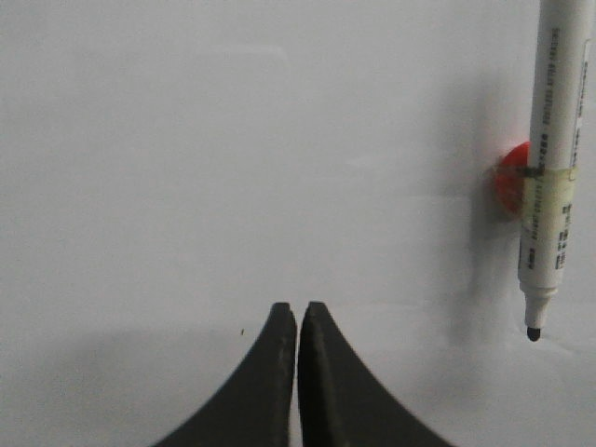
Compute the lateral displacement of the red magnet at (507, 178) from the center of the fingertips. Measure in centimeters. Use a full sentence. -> The lateral move that lines the hand up with the red magnet at (507, 178) is 7.8 cm to the right.
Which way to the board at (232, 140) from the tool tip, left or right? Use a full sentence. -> The board at (232, 140) is positioned to the gripper's left.
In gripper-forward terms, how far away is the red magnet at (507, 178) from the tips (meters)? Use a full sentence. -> Depth-wise, along the approach, the red magnet at (507, 178) lies in front of the fingers by 0.064 m.
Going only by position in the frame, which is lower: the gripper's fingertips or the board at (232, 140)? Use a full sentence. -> The gripper's fingertips are lower in the frame.
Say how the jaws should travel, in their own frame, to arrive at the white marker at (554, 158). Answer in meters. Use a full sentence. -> The hand-frame displacement from the fingertips to the white marker at (554, 158) is 0.083 m to the right, 0.033 m up and 0.046 m forward.
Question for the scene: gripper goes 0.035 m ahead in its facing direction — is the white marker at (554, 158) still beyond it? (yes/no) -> Yes.
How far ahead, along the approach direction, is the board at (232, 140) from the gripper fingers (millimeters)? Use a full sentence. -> Depth-wise, along the approach, the board at (232, 140) lies in front of the fingers by 74 mm.
